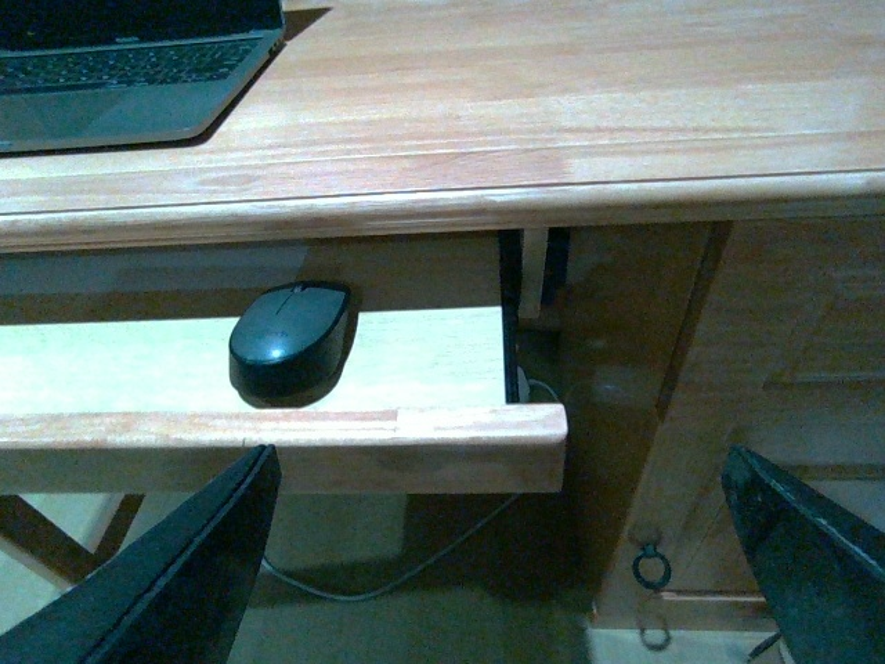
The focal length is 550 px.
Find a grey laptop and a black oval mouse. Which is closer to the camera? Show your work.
Grey laptop: at (97, 72), depth ~ 44.9 cm
Black oval mouse: at (286, 339), depth ~ 28.2 cm
Depths: 28.2 < 44.9
Closer: black oval mouse
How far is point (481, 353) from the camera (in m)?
0.30
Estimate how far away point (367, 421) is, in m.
0.25
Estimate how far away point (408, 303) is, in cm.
33.1
